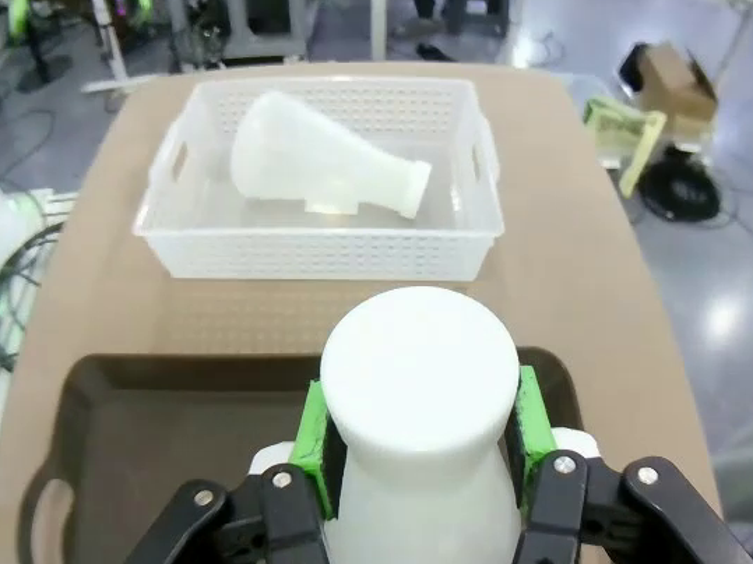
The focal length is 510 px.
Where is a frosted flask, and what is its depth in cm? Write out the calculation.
Position in the image: (294, 152)
Edges: (236, 135), (422, 197)
Span in the image = sqrt((422 - 236)^2 + (197 - 135)^2) = 196 px
Physical span ≈ 16.9 cm
Depth = focal length * physical span / span in the image = 510 * 16.9 / 196 = 44.0 cm
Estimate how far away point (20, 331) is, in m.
0.51
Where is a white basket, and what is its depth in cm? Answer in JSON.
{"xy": [197, 208], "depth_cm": 45.4}
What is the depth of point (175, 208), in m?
0.41
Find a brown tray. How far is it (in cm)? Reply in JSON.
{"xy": [147, 425], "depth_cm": 33.4}
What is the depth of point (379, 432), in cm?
11.1
